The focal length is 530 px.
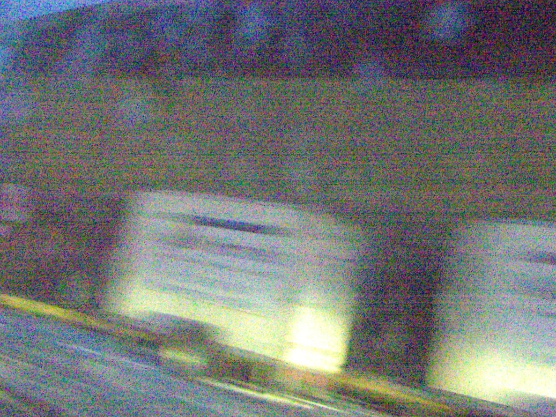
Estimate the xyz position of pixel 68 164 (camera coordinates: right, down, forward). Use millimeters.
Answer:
(-4403, -882, 11221)

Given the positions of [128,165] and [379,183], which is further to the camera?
[128,165]

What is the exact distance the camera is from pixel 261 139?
9.14 m

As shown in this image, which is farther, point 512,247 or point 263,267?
point 263,267

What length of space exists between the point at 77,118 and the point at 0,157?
2.47 metres

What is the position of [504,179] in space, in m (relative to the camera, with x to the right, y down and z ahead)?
(3.10, -0.38, 7.34)

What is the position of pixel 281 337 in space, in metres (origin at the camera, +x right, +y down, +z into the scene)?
(0.04, 1.48, 6.19)

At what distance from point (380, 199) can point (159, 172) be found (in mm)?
4307

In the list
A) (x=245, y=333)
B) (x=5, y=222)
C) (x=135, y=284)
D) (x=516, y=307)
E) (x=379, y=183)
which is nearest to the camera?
(x=516, y=307)

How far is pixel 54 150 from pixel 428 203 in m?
7.93

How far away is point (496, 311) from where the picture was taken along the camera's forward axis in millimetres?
5298

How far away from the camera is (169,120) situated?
33.2 feet

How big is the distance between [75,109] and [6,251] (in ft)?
11.4

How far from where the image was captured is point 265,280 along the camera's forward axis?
6.44 metres

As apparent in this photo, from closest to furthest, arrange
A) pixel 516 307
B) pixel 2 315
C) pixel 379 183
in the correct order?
pixel 516 307
pixel 379 183
pixel 2 315

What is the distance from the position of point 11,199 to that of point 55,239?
1693 mm

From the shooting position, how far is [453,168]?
7.65 m

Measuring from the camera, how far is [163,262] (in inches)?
286

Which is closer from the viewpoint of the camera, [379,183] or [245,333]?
[245,333]

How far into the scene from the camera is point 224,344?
6.44m

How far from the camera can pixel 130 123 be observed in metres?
10.5

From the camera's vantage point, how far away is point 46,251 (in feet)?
36.7

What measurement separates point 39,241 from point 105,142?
8.75ft
